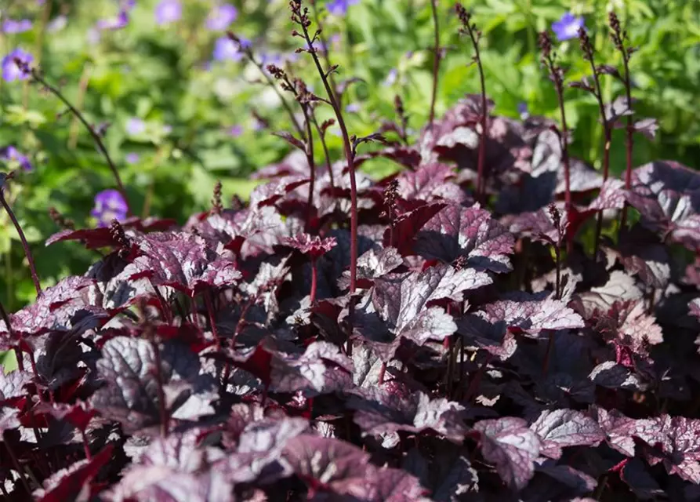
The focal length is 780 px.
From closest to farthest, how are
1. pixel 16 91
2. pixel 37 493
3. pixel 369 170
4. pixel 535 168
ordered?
1. pixel 37 493
2. pixel 535 168
3. pixel 369 170
4. pixel 16 91

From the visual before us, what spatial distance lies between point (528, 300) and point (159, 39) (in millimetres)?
4811

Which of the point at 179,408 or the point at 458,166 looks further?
the point at 458,166

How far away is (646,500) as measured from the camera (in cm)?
194

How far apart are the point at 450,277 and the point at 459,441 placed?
39 centimetres

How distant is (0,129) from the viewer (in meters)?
3.77

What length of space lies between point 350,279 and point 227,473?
642mm

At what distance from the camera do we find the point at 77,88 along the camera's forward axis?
15.4 feet

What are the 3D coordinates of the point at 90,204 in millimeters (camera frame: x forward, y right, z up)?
(3836, -1278, 230)

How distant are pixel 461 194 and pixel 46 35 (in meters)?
4.62

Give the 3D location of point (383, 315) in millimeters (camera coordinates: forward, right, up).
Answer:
(1717, 74, -143)

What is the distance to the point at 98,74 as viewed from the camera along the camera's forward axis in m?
4.53

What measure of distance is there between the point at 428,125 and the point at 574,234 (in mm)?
624

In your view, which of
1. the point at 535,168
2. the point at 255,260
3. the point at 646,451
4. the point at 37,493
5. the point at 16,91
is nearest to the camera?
the point at 37,493

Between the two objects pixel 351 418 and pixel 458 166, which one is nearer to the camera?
pixel 351 418

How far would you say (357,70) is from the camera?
4.10m

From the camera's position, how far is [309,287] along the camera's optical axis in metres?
2.06

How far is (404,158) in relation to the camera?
2.43 meters

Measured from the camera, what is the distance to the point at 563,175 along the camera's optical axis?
249cm

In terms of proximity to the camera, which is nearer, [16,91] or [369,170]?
[369,170]

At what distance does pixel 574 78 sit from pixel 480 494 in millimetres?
1843

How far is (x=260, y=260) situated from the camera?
2.14m

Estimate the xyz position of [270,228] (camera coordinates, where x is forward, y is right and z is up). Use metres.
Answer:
(2.04, -0.21, 0.06)
